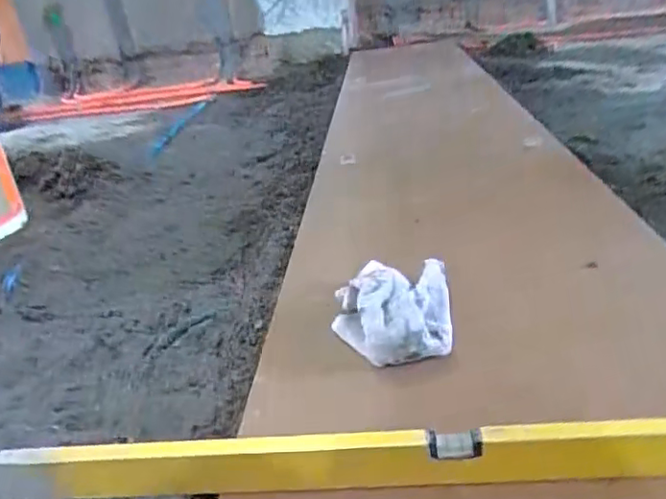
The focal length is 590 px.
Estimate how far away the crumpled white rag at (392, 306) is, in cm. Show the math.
Edges: (330, 325), (452, 325)
Actual size ≈ 16.4 cm
Apparent size = 452 − 330 = 122 px
Depth = focal length × actual size / apparent size = 590 × 16.4 / 122 = 79.3 cm
